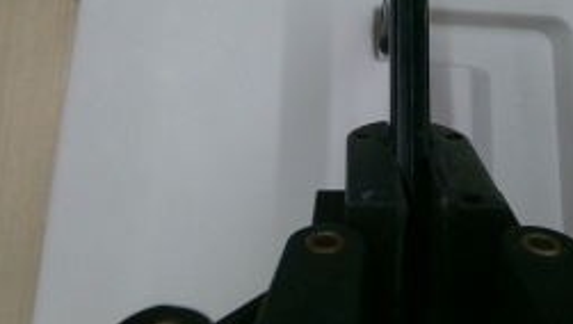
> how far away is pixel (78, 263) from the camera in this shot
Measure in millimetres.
117
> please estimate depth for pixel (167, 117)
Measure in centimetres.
12.9
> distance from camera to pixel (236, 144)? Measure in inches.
5.0
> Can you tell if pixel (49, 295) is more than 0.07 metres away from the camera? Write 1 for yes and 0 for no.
1
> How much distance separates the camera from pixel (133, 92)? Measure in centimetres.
13.0
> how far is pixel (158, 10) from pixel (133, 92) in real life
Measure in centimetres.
2.5
